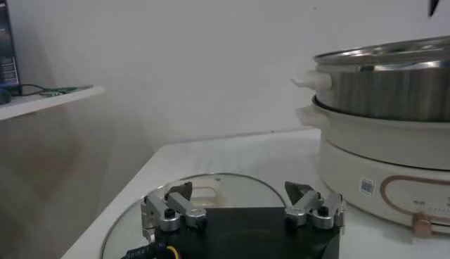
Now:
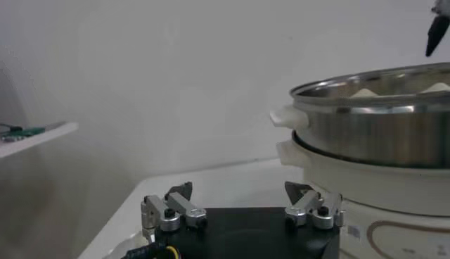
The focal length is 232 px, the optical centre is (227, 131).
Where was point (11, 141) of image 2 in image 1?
[49, 96]
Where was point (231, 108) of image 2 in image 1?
[251, 79]
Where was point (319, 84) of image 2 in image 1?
[342, 53]
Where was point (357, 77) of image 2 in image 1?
[382, 48]
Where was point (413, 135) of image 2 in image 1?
[435, 90]
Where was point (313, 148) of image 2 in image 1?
[334, 109]
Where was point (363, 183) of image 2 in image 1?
[381, 139]
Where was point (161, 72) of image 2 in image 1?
[184, 40]
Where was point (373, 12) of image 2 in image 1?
out of view
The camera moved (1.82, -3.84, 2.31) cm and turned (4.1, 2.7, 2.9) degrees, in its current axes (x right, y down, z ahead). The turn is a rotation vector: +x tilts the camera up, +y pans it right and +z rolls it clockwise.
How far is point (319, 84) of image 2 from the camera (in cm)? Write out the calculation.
In image 1: (342, 53)
Lens distortion: small
With the camera's turn undone = (342, 53) rotated by (-4.1, -2.7, -2.9) degrees = (323, 67)
Disparity in y = 67 - 84 = -17 px
Pixels from centre = 67 - 131 = -64 px
Depth = (focal length × move down - pixels from centre × move ahead) / disparity = (232 × (-3.84) - (-64) × 2.31) / (-17) = (-890.88 - (-147.84)) / (-17) = -743.04 / (-17) = 43.7 cm
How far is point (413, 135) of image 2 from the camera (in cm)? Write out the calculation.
In image 1: (435, 90)
Lens distortion: small
With the camera's turn undone = (435, 90) rotated by (-4.1, -2.7, -2.9) degrees = (412, 99)
Disparity in y = 99 - 135 = -36 px
Pixels from centre = 99 - 131 = -32 px
Depth = (focal length × move down - pixels from centre × move ahead) / disparity = (232 × (-3.84) - (-32) × 2.31) / (-36) = (-890.88 - (-73.92)) / (-36) = -816.96 / (-36) = 22.7 cm
